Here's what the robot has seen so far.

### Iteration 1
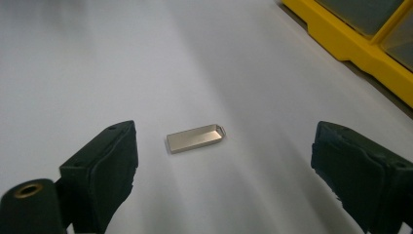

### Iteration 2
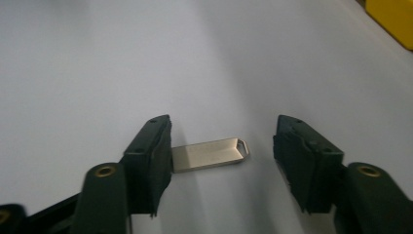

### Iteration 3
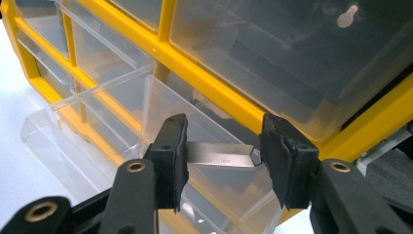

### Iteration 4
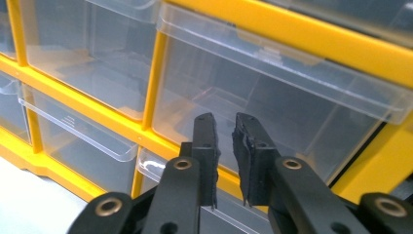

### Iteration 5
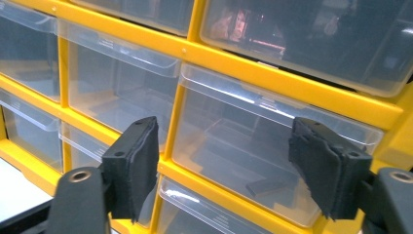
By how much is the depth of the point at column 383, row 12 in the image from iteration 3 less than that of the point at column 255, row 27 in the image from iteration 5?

0.046 m.

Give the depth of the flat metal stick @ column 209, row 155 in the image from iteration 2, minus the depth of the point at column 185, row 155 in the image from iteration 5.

-0.056 m.

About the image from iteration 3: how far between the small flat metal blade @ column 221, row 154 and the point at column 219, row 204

0.107 m.

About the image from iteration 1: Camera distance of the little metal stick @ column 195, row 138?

0.142 m.

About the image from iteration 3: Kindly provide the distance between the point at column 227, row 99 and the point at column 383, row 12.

0.076 m.

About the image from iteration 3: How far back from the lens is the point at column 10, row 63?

0.369 m.

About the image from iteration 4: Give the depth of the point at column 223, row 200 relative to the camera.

0.137 m.

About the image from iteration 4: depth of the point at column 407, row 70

0.079 m.

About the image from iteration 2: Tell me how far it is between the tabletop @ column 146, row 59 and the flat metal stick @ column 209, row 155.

0.079 m.

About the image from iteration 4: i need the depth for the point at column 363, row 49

0.082 m.

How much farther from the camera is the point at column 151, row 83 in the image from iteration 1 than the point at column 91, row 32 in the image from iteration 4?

0.035 m.

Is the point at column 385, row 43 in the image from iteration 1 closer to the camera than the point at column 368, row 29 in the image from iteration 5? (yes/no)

No.

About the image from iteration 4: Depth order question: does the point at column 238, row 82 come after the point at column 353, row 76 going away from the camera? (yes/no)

Yes.

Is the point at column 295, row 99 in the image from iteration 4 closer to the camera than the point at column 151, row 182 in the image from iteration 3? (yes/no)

No.

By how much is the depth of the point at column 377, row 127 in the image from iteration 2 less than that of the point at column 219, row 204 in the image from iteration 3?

0.057 m.

